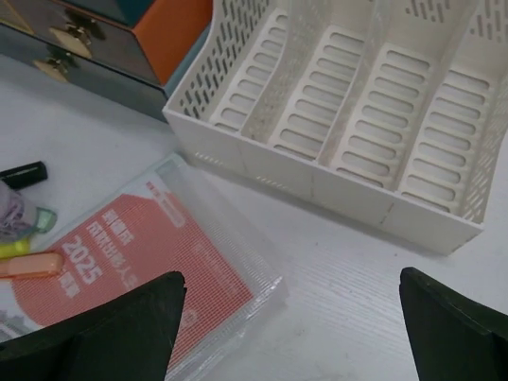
How far is the fingertip position from the drawer box at [148, 51], in millimetres? No need to be exact. Reply in plain English.

It's 293 mm.

How deep is the brass knob at [74, 38] relative to the fingertips, in the gripper's pointing direction, in millimetres? No need to be exact. Reply in plain English.

Approximately 275 mm.

Say whether the brass knob at [74, 38] is left of the gripper. (Y/N)

Y

